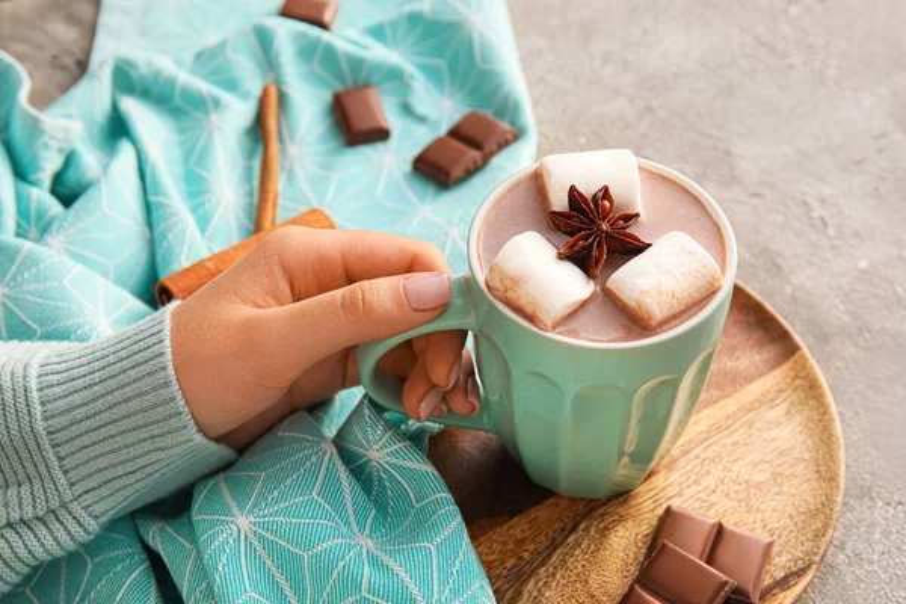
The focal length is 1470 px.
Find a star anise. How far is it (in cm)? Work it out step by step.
Pixel: (595, 230)
Edges: (551, 212), (640, 252)
Size in the image = √((640 − 551)² + (252 − 212)²) = 98 px
Real size ≈ 3.0 cm
Depth = focal length × real size ÷ size in the image = 1470 × 3.0 ÷ 98 = 45.0 cm
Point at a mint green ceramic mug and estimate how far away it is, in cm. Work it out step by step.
Pixel: (573, 378)
Edges: (361, 375), (705, 378)
Size in the image = √((705 − 361)² + (378 − 375)²) = 344 px
Real size ≈ 11.0 cm
Depth = focal length × real size ÷ size in the image = 1470 × 11.0 ÷ 344 = 47.0 cm
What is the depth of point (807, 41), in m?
0.80
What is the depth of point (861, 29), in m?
0.80
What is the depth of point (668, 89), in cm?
77.2
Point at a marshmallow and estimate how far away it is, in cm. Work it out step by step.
Pixel: (665, 280)
Edges: (618, 301), (713, 258)
Size in the image = √((713 − 618)² + (301 − 258)²) = 104 px
Real size ≈ 3.1 cm
Depth = focal length × real size ÷ size in the image = 1470 × 3.1 ÷ 104 = 43.8 cm
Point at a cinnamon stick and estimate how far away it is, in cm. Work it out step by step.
Pixel: (225, 260)
Edges: (154, 296), (322, 212)
Size in the image = √((322 − 154)² + (296 − 212)²) = 188 px
Real size ≈ 7.5 cm
Depth = focal length × real size ÷ size in the image = 1470 × 7.5 ÷ 188 = 58.6 cm
